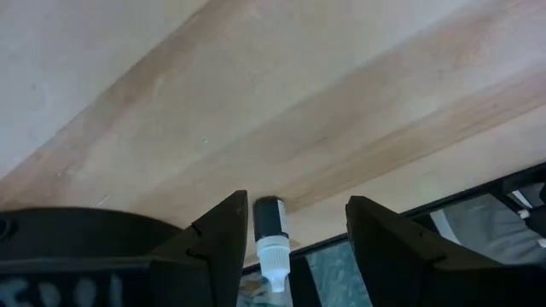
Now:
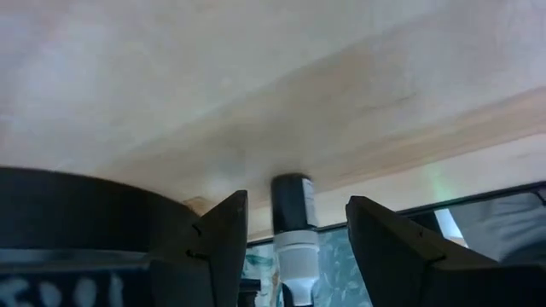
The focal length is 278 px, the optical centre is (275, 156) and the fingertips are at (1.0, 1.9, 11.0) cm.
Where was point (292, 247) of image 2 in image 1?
[270, 247]
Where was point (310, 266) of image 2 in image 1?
[283, 261]
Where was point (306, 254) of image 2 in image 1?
[281, 252]
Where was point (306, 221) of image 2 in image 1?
[281, 229]
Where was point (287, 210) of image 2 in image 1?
[266, 221]
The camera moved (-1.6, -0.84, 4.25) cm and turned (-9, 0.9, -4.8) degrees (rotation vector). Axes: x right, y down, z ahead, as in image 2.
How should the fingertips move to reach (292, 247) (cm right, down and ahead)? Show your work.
Same point in image 1: (270, 247)
Lens distortion: small
With the camera's turn undone = (270, 247) rotated by (9, -0.9, 4.8) degrees = (260, 200)
Parallax in y = 200 - 247 = -47 px
Pixels from centre = 200 - 156 = 44 px
Depth = (focal length · move down - pixels from centre · move ahead) / parallax = (278 · (-0.84) - 44 · 4.25) / (-47) = (-233.52 - 187) / (-47) = -420.52 / (-47) = 8.9 cm
Right of the camera = (x - centre x) · depth / focal length = (292 - 275) · 8.9 / 278 = 0.5 cm
Down from the camera = (y - centre y) · depth / focal length = (247 - 156) · 8.9 / 278 = 2.9 cm
Offset = (right, down, depth) - fingertips = (0.5, 2.9, 8.9) - (1.0, 1.9, 11.0) = (-0.5, 1.0, -2.1) cm
Between the fingers? yes
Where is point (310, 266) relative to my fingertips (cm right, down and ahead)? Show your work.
Same point in image 1: (283, 261)
Lens distortion: small
With the camera's turn undone = (283, 261) rotated by (9, -0.9, 4.8) degrees = (272, 214)
Parallax in y = 214 - 266 = -52 px
Pixels from centre = 214 - 156 = 58 px
Depth = (focal length · move down - pixels from centre · move ahead) / parallax = (278 · (-0.84) - 58 · 4.25) / (-52) = (-233.52 - 246.5) / (-52) = -480.02 / (-52) = 9.2 cm
Right of the camera = (x - centre x) · depth / focal length = (310 - 275) · 9.2 / 278 = 1.2 cm
Down from the camera = (y - centre y) · depth / focal length = (266 - 156) · 9.2 / 278 = 3.6 cm
Offset = (right, down, depth) - fingertips = (1.2, 3.6, 9.2) - (1.0, 1.9, 11.0) = (0.2, 1.7, -1.8) cm
Between the fingers? maybe
